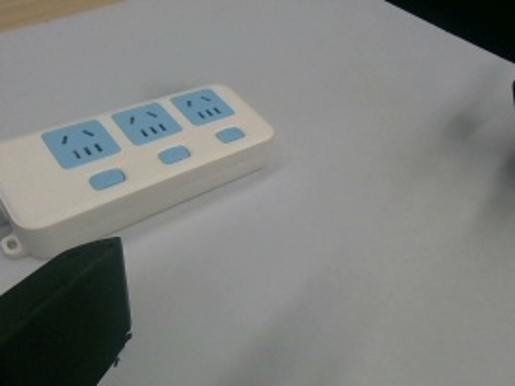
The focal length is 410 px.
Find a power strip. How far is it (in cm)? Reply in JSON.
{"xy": [127, 163], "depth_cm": 23.5}
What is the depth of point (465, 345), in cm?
23.9
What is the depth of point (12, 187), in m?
0.208
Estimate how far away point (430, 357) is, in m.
0.229
